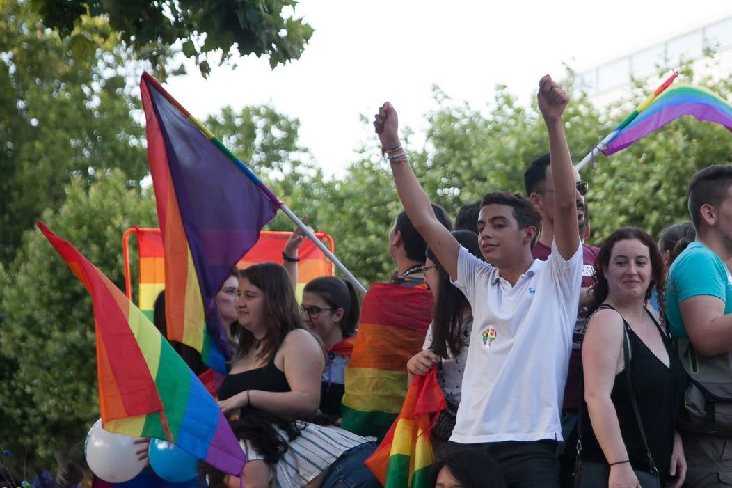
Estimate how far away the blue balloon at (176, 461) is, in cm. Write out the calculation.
Endpoints: (148, 453), (198, 475)
Physical size: about 25.8 cm
Size in the image = sqrt((198 - 148)^2 + (475 - 453)^2) = 55 px
Focal length: about 2470 px
Depth = focal length * physical size / size in the image = 2470 * 25.8 / 55 = 1158.7 cm
